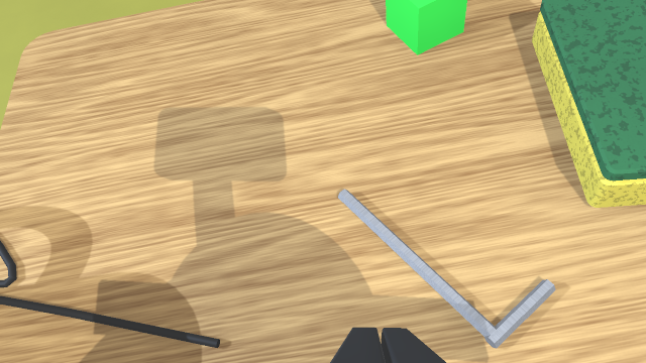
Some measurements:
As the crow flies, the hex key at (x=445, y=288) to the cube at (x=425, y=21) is 12.3 centimetres.
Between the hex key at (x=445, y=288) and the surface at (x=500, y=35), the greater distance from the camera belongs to the surface at (x=500, y=35).
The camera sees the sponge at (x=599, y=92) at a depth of 19.1 centimetres.
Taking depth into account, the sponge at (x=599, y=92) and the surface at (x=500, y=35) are 7.0 centimetres apart.
